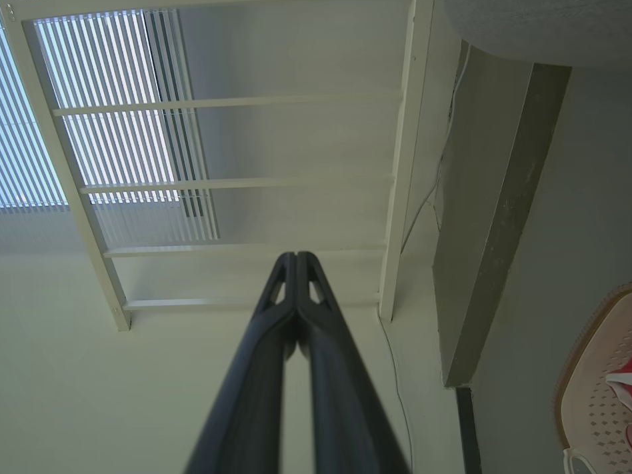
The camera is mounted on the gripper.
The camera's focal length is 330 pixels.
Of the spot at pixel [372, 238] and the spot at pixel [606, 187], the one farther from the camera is the spot at pixel [372, 238].
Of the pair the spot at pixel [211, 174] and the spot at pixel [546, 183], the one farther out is the spot at pixel [211, 174].
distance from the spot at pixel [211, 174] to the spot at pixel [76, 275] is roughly 0.588m
